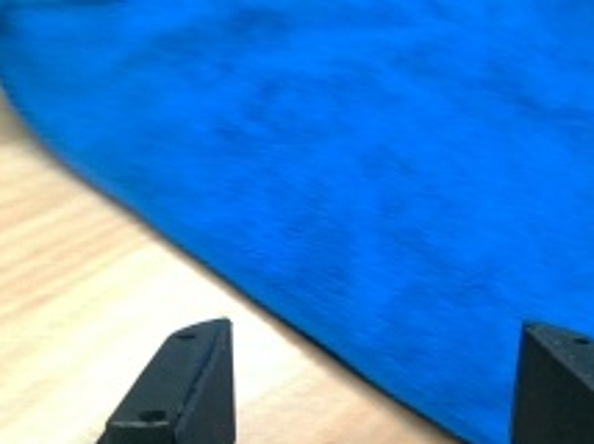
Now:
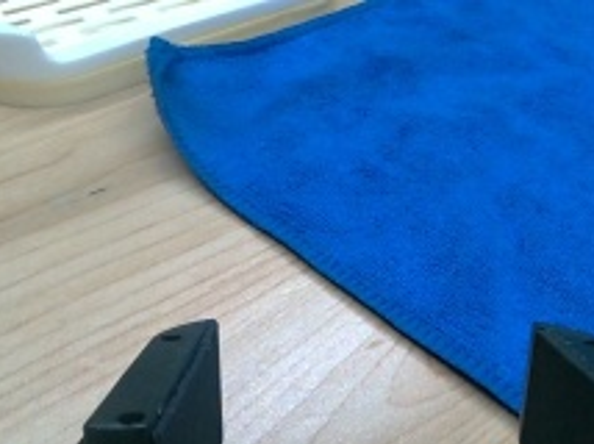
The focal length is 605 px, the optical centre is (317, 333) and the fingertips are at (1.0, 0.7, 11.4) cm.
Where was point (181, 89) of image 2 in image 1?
[18, 40]
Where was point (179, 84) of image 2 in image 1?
[14, 35]
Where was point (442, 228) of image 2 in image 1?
[303, 191]
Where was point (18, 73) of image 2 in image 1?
out of view
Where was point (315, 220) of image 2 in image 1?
[167, 184]
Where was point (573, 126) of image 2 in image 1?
[443, 82]
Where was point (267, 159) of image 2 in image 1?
[118, 119]
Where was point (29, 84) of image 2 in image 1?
out of view
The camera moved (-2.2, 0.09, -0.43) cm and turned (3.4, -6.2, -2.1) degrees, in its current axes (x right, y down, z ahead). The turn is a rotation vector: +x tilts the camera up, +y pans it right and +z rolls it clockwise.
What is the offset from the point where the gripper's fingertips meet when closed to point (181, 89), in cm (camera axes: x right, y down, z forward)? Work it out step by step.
Match in image 1: (18, 40)
Lens distortion: small
Without the rotation = (18, 40) rotated by (-3.4, 6.2, 2.1) degrees = (111, 86)
Shift in x = 111 − 181 = -70 px
Pixels from centre = 111 − 317 = -206 px
Depth = (focal length × move right − pixels from centre × move ahead) / shift = (605 × (-2.2) − (-206) × (-0.43)) / (-70) = (-1331 − 88.58) / (-70) = -1419.58 / (-70) = 20.3 cm
Right of the camera = (x − centre x) × depth / focal length = (181 − 317) × 20.3 / 605 = -4.6 cm
Down from the camera = (y − centre y) × depth / focal length = (89 − 333) × 20.3 / 605 = -8.2 cm
Offset = (right, down, depth) − fingertips = (-4.6, -8.2, 20.3) − (1.0, 0.7, 11.4) = (-5.6, -8.9, 8.9) cm
Between the fingers? no
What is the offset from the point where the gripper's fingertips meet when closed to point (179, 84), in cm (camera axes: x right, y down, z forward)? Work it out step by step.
Match in image 1: (14, 35)
Lens distortion: small
Without the rotation = (14, 35) rotated by (-3.4, 6.2, 2.1) degrees = (108, 82)
Shift in x = 108 − 179 = -71 px
Pixels from centre = 108 − 317 = -209 px
Depth = (focal length × move right − pixels from centre × move ahead) / shift = (605 × (-2.2) − (-209) × (-0.43)) / (-71) = (-1331 − 89.87) / (-71) = -1420.87 / (-71) = 20.0 cm
Right of the camera = (x − centre x) × depth / focal length = (179 − 317) × 20.0 / 605 = -4.6 cm
Down from the camera = (y − centre y) × depth / focal length = (84 − 333) × 20.0 / 605 = -8.2 cm
Offset = (right, down, depth) − fingertips = (-4.6, -8.2, 20.0) − (1.0, 0.7, 11.4) = (-5.6, -8.9, 8.6) cm
Between the fingers? no
